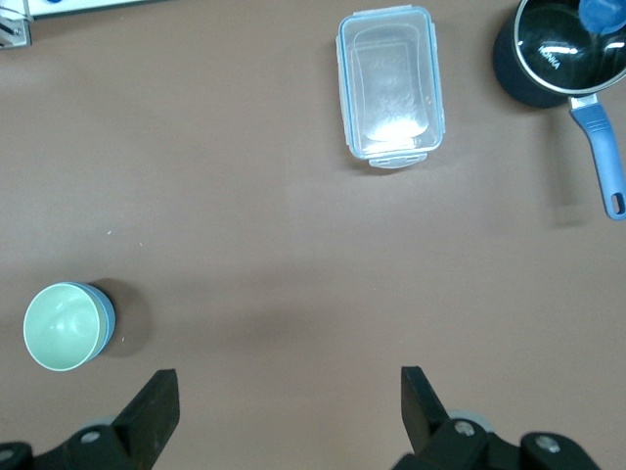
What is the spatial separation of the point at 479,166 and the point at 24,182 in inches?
30.01

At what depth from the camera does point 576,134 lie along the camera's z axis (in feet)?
1.902

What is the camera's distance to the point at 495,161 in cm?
59.1

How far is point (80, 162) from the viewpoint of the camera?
637 mm

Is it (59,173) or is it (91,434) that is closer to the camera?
(91,434)

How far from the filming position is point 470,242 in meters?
0.602

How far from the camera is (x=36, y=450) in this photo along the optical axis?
676 mm

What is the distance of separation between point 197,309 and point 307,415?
25.9 centimetres

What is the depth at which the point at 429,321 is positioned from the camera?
2.015 feet

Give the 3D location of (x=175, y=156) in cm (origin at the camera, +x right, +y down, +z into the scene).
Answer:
(-23.2, -13.3, 62.6)

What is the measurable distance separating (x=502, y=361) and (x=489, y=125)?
0.378 m

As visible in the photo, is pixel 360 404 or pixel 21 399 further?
pixel 21 399

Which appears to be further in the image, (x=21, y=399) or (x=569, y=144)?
(x=21, y=399)

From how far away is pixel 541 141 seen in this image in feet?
1.917

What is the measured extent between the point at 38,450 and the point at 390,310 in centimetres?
67.7

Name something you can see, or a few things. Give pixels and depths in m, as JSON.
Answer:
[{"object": "saucepan", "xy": [547, 49], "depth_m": 0.504}, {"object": "container", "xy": [388, 84], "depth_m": 0.543}, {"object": "green bowl", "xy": [61, 326], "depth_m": 0.636}, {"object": "blue wall", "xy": [106, 319], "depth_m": 0.598}]

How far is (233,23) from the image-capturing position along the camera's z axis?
604 millimetres

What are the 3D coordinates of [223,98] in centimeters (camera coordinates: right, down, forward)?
(-15.0, -22.4, 61.3)
